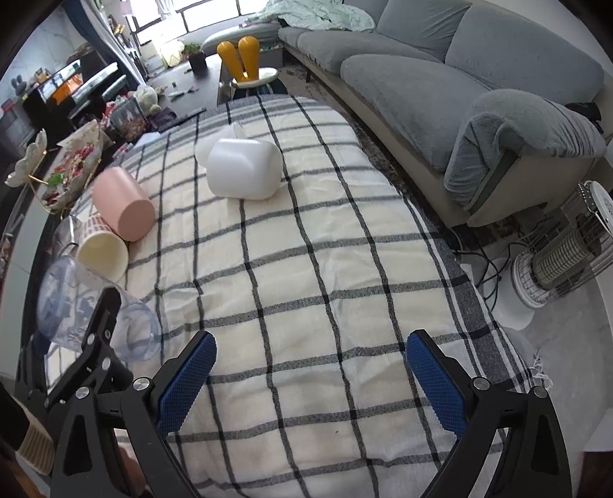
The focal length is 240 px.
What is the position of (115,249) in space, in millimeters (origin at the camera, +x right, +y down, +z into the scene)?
(-225, -4, 221)

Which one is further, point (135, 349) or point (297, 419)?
point (135, 349)

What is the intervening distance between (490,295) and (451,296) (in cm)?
61.1

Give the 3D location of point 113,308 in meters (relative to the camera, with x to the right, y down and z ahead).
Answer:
(-0.129, 0.036, 0.120)

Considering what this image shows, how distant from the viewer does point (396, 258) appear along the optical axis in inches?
8.45

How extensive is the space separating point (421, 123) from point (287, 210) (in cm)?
48.9

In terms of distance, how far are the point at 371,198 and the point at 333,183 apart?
0.151 ft

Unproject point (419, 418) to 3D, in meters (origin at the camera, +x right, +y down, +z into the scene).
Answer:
(0.091, 0.134, 0.143)

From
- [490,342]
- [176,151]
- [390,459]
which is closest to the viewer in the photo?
[390,459]

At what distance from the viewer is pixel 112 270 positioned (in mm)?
226

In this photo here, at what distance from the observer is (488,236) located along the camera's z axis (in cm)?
73.6

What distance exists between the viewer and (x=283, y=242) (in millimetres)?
235

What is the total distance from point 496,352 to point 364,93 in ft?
2.829

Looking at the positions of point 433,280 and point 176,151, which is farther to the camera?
point 176,151

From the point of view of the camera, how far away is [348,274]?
8.34 inches

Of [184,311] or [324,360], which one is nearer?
[324,360]

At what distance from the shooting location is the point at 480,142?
324 millimetres

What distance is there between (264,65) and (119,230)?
84.44 inches

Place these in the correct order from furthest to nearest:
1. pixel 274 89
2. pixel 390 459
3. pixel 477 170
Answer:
pixel 274 89, pixel 477 170, pixel 390 459

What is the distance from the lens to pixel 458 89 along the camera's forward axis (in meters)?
0.560

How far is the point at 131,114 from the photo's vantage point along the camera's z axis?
0.527 metres

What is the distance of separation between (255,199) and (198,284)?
107mm

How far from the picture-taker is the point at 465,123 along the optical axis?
1.107 ft
